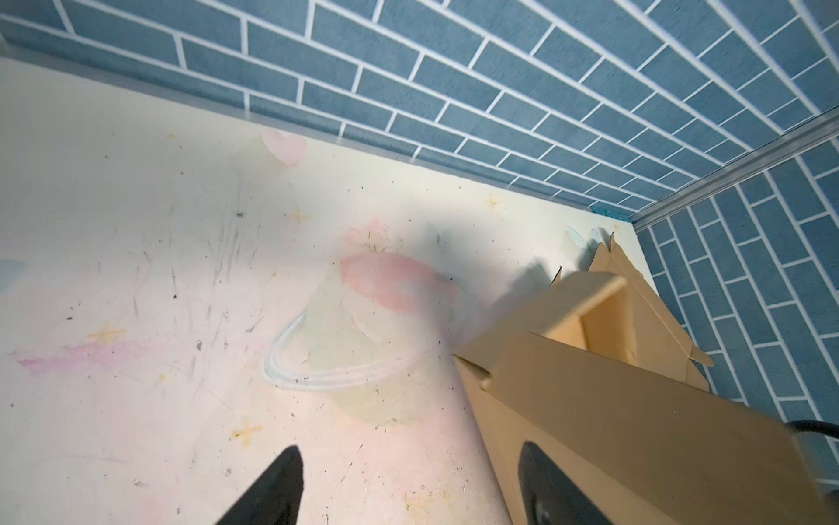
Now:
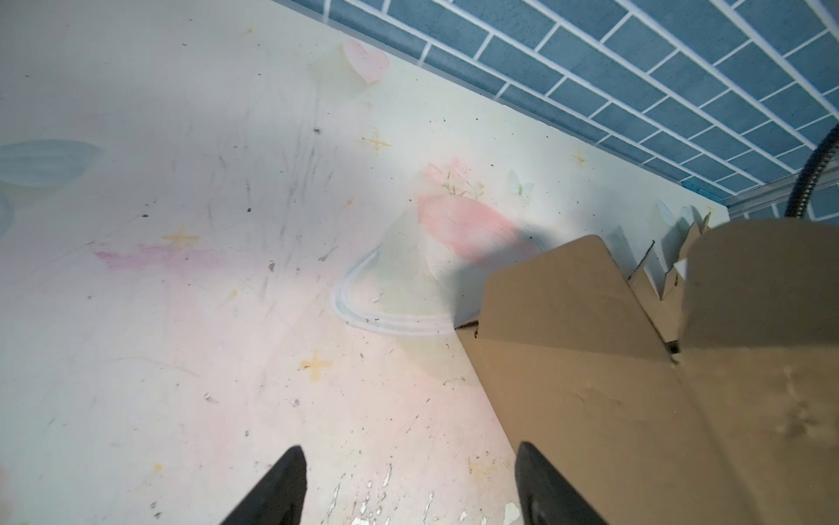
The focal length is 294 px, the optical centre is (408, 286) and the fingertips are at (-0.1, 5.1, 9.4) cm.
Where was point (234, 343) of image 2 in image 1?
[163, 425]
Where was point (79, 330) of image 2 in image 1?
[1, 439]
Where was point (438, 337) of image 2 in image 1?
[368, 385]
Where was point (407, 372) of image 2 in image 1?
[339, 423]
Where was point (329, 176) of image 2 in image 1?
[253, 253]
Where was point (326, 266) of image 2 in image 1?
[253, 337]
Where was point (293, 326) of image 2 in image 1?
[223, 398]
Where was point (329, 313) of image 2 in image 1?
[258, 380]
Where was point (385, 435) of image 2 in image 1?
[320, 487]
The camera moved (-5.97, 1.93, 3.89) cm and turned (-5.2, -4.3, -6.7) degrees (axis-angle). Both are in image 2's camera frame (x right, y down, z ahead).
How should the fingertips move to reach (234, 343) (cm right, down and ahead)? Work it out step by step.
Match in image 1: (163, 425)
Lens distortion: small
Corrected for the turn = (163, 425) rotated by (5.2, 4.3, 6.7) degrees = (194, 362)
Parallax in x = 194 - 234 = -40 px
Pixels from centre = 194 - 408 = -214 px
Depth = (focal length * move right - pixels from centre * move ahead) / parallax = (294 * (-5.97) - (-214) * 3.89) / (-40) = (-1755.18 - (-832.46)) / (-40) = -922.72 / (-40) = 23.1 cm
Right of the camera: about -13.5 cm
Down from the camera: about 4.2 cm
From the fingertips = (right, down, depth) - fingertips = (-13.5, 4.2, 23.1) - (-0.1, 5.1, 9.4) = (-13.4, -0.9, 13.7) cm
Between the fingers? no
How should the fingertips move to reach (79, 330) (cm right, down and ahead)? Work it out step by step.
Match in image 1: (1, 439)
Lens distortion: small, but non-square pixels can throw off triangulation
Depth: about 19.5 cm
Right of the camera: about -21.8 cm
Down from the camera: about 2.6 cm
From the fingertips = (right, down, depth) - fingertips = (-21.8, 2.6, 19.5) - (-0.1, 5.1, 9.4) = (-21.7, -2.5, 10.1) cm
Between the fingers? no
